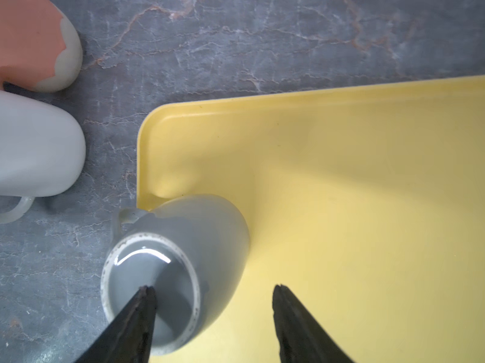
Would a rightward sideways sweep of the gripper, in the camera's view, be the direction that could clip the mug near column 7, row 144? no
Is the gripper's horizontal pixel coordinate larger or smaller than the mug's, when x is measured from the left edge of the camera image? larger
